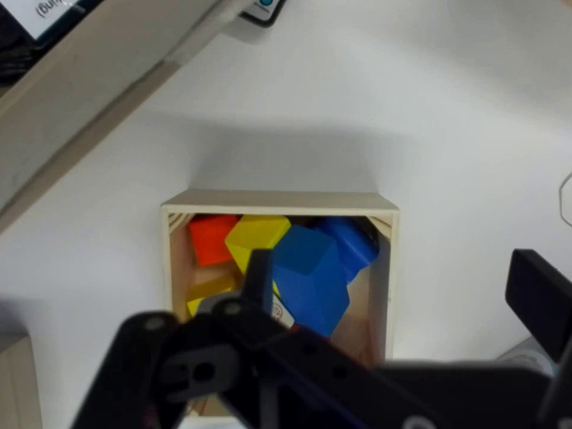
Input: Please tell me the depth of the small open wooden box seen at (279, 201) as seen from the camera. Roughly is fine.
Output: 26 centimeters
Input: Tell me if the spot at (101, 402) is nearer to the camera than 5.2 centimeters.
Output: Nope
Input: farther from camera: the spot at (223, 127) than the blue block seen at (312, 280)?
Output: Yep
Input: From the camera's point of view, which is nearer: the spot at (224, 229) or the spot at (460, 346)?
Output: The spot at (224, 229)
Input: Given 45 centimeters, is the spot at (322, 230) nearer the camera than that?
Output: Yep
